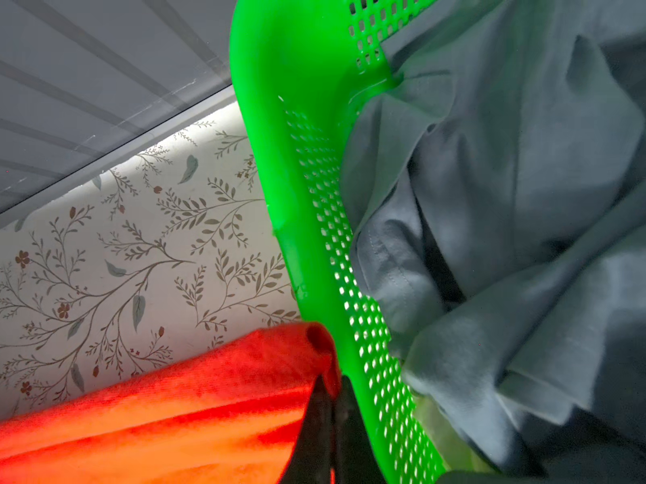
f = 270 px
Question: In this image, which is closer: pixel (x=588, y=329) or pixel (x=271, y=252)? Reply in plain English.
Answer: Depth-wise, of pixel (x=588, y=329) and pixel (x=271, y=252), the nearer is pixel (x=588, y=329).

Question: distance from camera to pixel (x=90, y=177)? Reply in plain English.
Answer: Looking through the camera, pixel (x=90, y=177) is about 28.5 centimeters away.

Question: Estimate the distance between the camera and pixel (x=149, y=196). Reply in plain English.
Answer: The camera is separated from pixel (x=149, y=196) by 26.6 centimeters.

Question: How far away does pixel (x=481, y=368) sit from the point where this was shot? Reply in plain English.
Answer: In this image, the depth of pixel (x=481, y=368) is roughly 10.1 centimeters.

Question: How far is pixel (x=350, y=446) from where the picture was taken? Reply in plain English.
Answer: The z-distance from the camera to pixel (x=350, y=446) is 6.4 centimeters.

Question: Depth estimate for pixel (x=156, y=326), please. Reply in plain English.
Answer: Along the camera's viewing axis, pixel (x=156, y=326) is 26.2 centimeters out.

